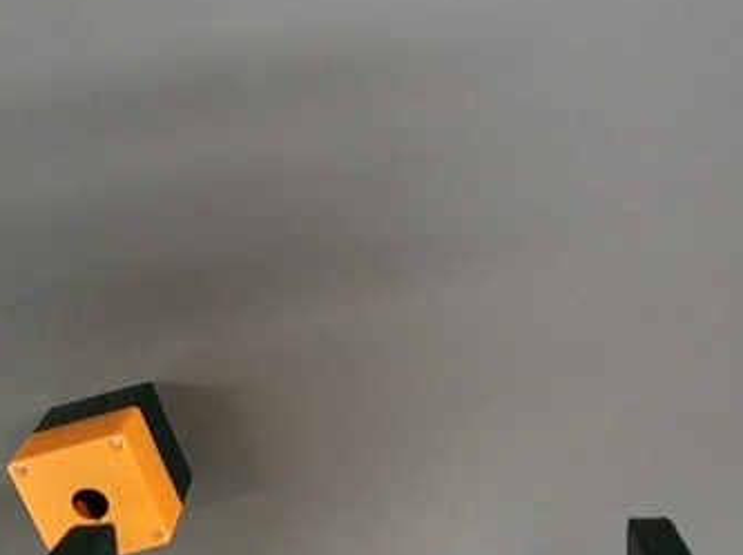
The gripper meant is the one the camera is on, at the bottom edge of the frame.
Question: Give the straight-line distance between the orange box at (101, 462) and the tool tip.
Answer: 38.2 centimeters.

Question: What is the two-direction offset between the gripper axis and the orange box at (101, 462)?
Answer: 17.5 centimeters left, 11.7 centimeters down.

